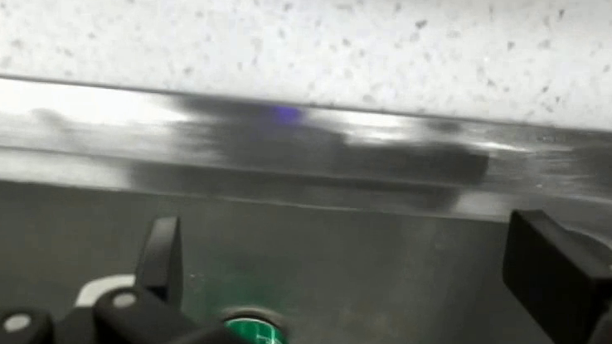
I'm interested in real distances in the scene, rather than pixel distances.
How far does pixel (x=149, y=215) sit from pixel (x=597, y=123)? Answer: 0.243 meters.
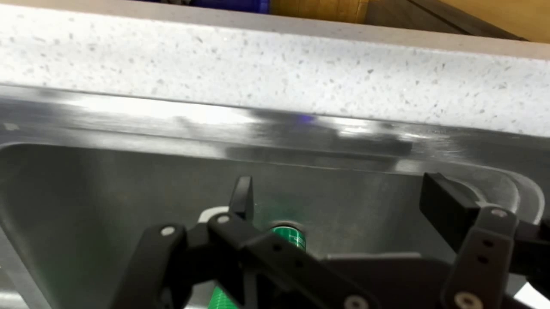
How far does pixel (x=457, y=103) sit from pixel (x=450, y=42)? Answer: 0.032 meters.
